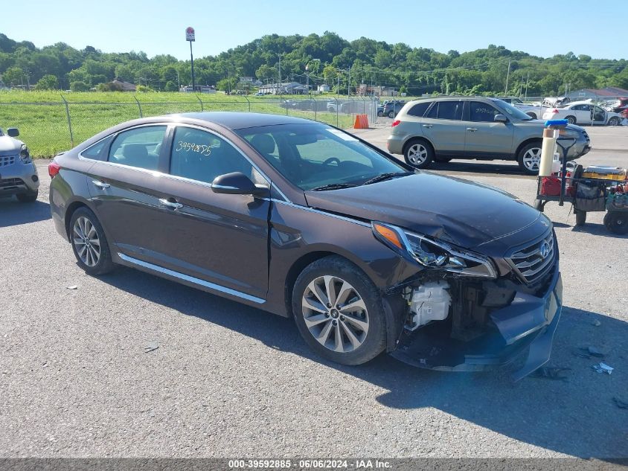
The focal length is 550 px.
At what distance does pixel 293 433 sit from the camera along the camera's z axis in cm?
305

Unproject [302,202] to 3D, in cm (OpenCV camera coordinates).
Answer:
(-8, -24, 389)

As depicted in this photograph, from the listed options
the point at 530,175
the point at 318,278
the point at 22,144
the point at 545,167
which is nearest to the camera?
the point at 318,278

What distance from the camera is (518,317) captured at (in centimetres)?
336

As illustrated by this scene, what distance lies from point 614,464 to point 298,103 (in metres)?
34.4

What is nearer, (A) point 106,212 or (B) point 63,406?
(B) point 63,406

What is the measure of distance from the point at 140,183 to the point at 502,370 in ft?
10.9

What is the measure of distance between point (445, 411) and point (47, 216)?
7.44 meters

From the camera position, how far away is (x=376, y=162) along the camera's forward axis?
4.93 metres

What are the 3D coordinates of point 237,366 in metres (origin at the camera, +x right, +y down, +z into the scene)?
(-0.53, 0.91, 3.81)

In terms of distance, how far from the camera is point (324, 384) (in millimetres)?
3563

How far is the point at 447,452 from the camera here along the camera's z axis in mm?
2879

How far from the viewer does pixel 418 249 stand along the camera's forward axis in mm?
3405

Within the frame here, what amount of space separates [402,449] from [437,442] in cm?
21

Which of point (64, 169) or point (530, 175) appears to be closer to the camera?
point (64, 169)

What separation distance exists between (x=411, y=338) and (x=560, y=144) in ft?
17.3

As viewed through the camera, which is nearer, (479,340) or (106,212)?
(479,340)

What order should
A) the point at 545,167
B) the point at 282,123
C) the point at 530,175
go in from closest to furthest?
the point at 282,123 < the point at 545,167 < the point at 530,175

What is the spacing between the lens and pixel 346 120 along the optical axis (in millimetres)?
34501

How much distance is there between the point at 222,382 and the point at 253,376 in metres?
0.21

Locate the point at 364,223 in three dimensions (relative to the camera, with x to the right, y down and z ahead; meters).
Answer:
(0.33, -0.08, 3.58)

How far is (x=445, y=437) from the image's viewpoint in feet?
9.84

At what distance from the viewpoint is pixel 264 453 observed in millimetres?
2869
